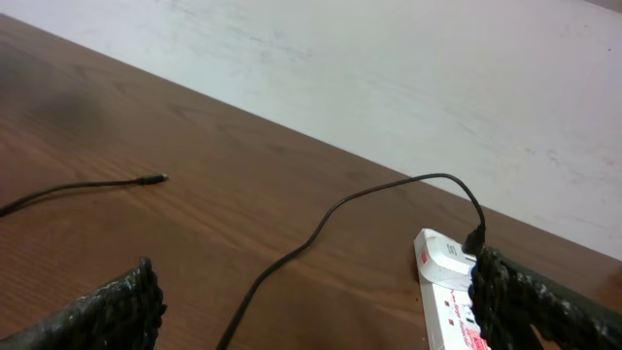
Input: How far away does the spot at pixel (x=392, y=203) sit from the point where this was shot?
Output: 50.6 centimetres
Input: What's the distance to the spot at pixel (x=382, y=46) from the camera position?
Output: 53.2 centimetres
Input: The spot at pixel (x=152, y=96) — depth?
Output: 56.6 centimetres
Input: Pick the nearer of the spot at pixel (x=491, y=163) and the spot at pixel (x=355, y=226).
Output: the spot at pixel (x=355, y=226)
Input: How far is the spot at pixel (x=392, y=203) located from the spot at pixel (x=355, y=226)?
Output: 11.1 centimetres
